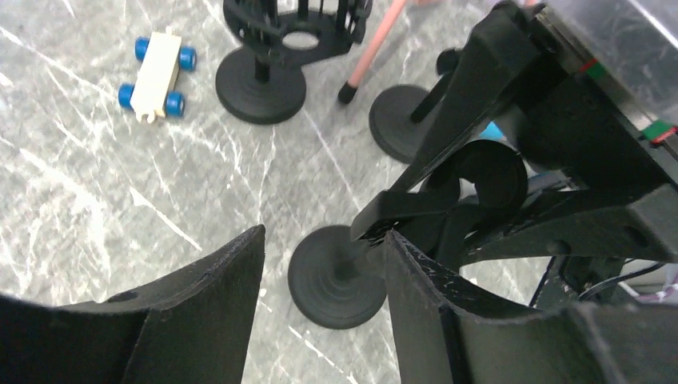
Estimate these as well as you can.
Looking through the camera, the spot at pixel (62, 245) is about 329 mm away.
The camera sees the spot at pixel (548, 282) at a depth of 431 mm.
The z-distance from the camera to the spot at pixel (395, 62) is 494 mm.
